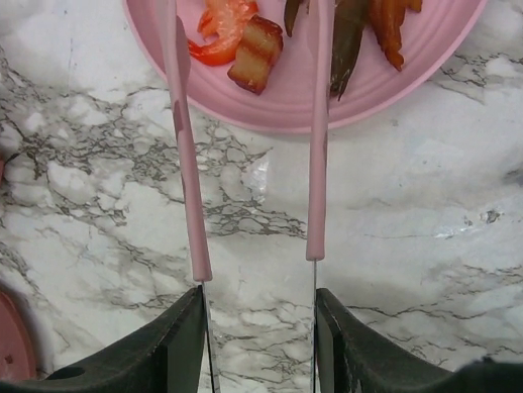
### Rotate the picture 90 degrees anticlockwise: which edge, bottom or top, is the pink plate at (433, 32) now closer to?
top

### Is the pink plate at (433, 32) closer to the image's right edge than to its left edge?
yes

